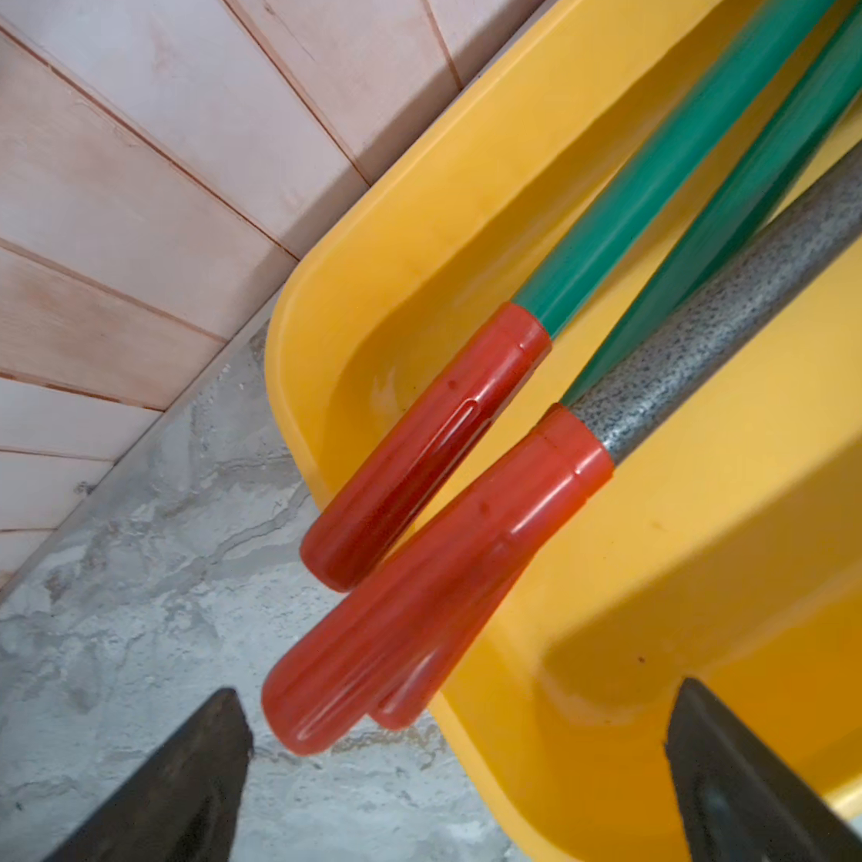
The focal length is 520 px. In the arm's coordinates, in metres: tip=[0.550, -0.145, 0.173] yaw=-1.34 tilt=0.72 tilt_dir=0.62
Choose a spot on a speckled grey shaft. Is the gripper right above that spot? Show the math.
Speckled grey shaft: at (637, 394)
Spot straight below the gripper: (562, 589)
Offset right in the image: about 0.035 m
Offset up in the image: about 0.063 m
Image right, in the arm's axes = (cos(yaw), sin(yaw)) = (cos(-1.34), sin(-1.34)) = (0.229, -0.973)
Image up, in the arm's axes = (-sin(yaw), cos(yaw)) = (0.973, 0.229)
Move = offset right * image right + offset up * image up = 0.035 * (0.229, -0.973) + 0.063 * (0.973, 0.229) = (0.069, -0.020) m
Target = tip + move = (0.550, -0.145) + (0.069, -0.020) = (0.619, -0.165) m
Length of the move = sqrt(0.069^2 + (-0.020)^2) = 0.072 m
Lined up (within 0.02 m)? 0.072 >= 0.02, so no
